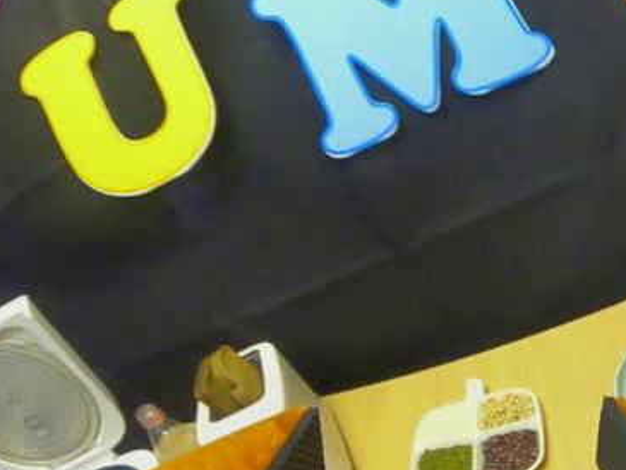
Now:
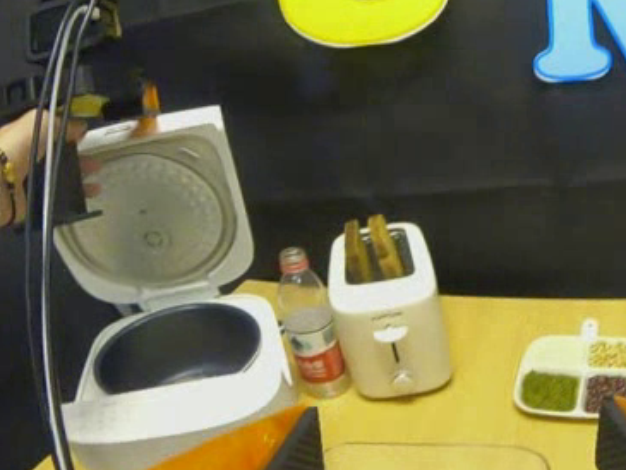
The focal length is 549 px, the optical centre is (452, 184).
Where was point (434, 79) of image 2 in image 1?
[242, 191]
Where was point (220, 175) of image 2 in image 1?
[54, 355]
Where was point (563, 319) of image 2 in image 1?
[448, 386]
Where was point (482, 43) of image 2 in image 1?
[268, 140]
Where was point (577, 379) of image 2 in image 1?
[470, 447]
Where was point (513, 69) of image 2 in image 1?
[306, 156]
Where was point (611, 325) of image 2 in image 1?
[498, 376]
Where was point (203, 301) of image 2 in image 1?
[103, 465]
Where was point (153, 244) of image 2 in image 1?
[36, 426]
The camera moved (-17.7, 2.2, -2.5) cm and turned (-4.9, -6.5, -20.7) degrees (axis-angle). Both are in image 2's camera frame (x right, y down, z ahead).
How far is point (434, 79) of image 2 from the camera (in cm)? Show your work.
In image 1: (242, 191)
Lens distortion: too large to triangulate
Depth by eye ~ 82.8 cm
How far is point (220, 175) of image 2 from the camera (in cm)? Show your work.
In image 1: (54, 355)
Lens distortion: too large to triangulate
Depth by eye ~ 55.5 cm
